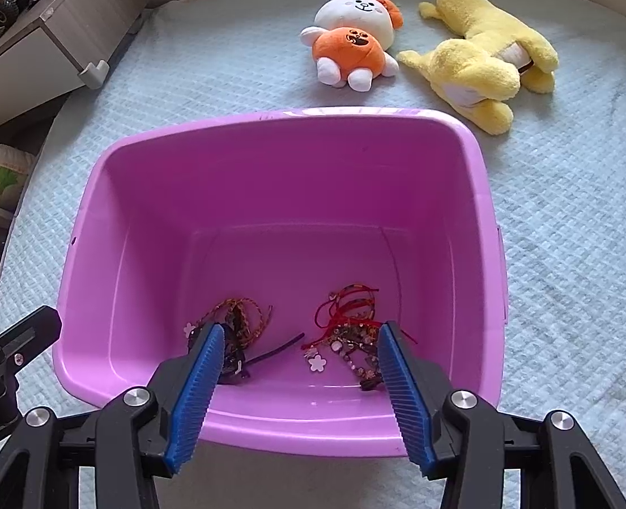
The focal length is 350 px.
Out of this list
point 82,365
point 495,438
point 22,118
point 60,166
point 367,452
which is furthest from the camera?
point 22,118

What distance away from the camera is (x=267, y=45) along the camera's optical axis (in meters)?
0.58

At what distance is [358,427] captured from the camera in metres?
0.21

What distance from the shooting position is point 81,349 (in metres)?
0.27

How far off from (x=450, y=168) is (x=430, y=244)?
0.10m

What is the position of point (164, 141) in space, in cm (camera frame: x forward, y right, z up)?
(29.9, -14.1, 10.8)

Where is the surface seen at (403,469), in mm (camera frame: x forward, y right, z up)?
(330, 103, -241)

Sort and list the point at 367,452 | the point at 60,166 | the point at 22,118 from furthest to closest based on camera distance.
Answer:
1. the point at 22,118
2. the point at 60,166
3. the point at 367,452

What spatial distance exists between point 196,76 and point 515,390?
0.72 m

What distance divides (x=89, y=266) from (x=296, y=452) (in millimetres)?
253

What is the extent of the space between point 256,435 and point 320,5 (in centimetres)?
76.3

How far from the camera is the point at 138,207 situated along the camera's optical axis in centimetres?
35.8

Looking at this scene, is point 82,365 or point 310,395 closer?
point 82,365

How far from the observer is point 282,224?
1.453 feet

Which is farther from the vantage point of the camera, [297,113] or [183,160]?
[183,160]

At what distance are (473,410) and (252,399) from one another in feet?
1.12

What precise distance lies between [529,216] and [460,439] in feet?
1.38

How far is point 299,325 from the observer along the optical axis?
0.41 metres

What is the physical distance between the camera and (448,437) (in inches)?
2.94

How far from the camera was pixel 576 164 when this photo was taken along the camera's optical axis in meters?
0.41

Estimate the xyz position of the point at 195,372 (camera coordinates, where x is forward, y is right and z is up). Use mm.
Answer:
(98, -36, -36)

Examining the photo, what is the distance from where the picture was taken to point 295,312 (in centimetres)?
41.1
